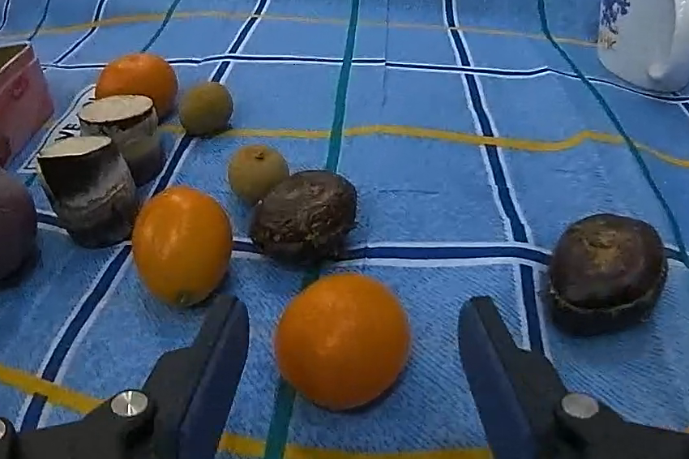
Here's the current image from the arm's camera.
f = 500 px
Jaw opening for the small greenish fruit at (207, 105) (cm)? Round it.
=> 3 centimetres
